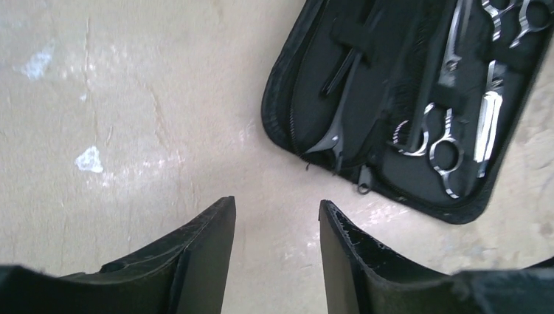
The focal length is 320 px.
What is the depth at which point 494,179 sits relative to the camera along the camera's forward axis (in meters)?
0.231

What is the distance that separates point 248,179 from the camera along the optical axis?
224 mm

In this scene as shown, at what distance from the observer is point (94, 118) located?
0.214 m

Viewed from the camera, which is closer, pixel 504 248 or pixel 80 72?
pixel 80 72

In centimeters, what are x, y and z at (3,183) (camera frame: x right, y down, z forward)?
(-17.3, 1.7, 20.8)

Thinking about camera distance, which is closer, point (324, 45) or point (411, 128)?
point (324, 45)

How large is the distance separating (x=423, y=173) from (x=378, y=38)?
4.08 inches

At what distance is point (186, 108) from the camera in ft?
0.723

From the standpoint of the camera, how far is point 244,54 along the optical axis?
0.225m

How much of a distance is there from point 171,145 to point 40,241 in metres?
0.102

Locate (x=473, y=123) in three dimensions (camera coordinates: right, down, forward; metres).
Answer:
(0.150, -0.026, 0.232)

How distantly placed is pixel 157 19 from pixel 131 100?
0.191 feet

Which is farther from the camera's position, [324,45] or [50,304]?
[324,45]

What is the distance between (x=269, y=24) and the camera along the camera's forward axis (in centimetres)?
22.7

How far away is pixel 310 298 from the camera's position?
22.9 cm

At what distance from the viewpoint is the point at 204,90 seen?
0.222m

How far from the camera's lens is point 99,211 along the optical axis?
8.43 inches

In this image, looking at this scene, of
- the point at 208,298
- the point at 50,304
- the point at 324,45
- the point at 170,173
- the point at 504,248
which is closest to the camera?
the point at 50,304

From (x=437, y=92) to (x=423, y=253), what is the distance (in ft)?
0.402

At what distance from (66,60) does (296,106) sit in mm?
155

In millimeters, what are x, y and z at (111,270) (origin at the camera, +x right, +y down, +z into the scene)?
(-36, 25, 71)

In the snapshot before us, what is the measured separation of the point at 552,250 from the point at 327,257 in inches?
10.27

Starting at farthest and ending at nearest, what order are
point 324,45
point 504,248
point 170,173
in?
point 504,248 > point 170,173 > point 324,45
